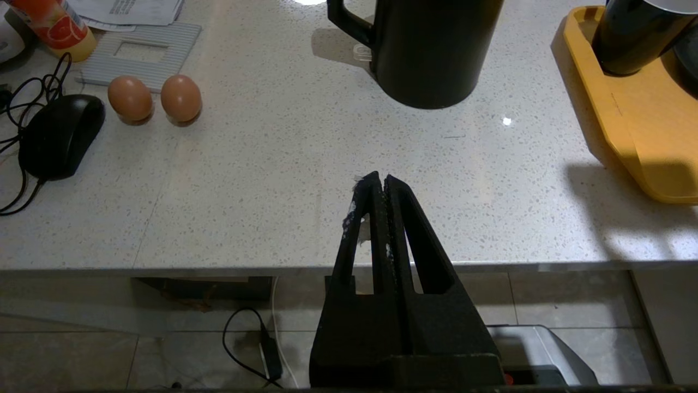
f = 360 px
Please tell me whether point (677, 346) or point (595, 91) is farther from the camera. Point (677, 346).
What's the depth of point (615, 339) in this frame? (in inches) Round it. Its depth is about 43 in.
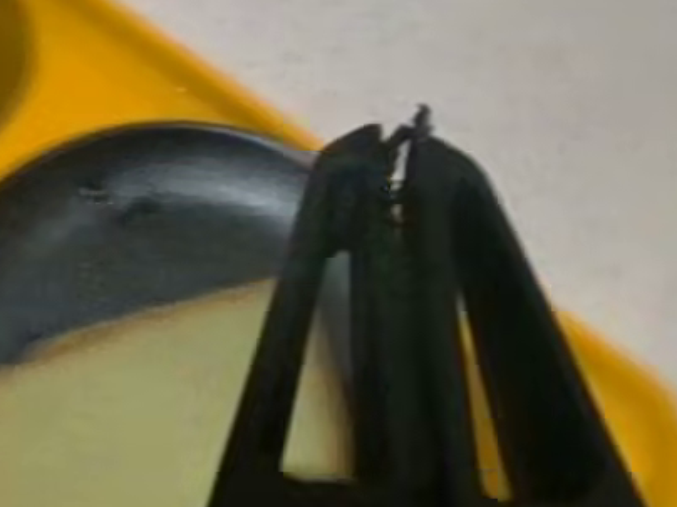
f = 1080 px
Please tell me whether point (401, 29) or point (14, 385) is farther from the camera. Point (401, 29).
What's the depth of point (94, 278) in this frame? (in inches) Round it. Its depth is about 15 in.
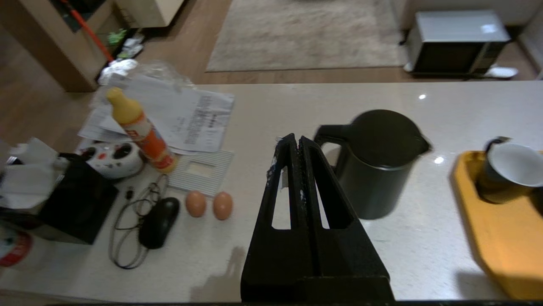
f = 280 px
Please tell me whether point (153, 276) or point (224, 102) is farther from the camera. Point (224, 102).
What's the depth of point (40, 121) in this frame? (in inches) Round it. Its depth is about 71 in.
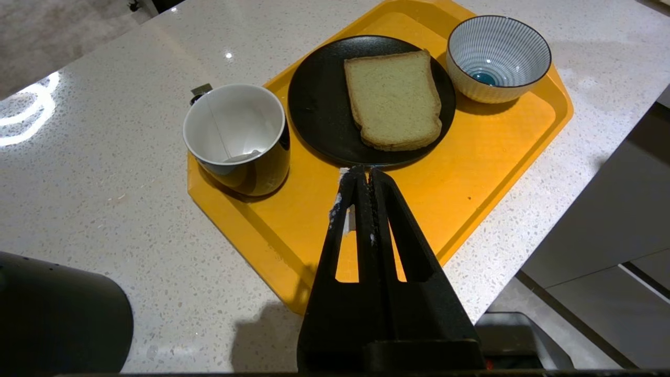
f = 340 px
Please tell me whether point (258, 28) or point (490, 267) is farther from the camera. Point (258, 28).
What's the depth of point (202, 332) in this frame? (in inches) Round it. Its depth is about 12 in.
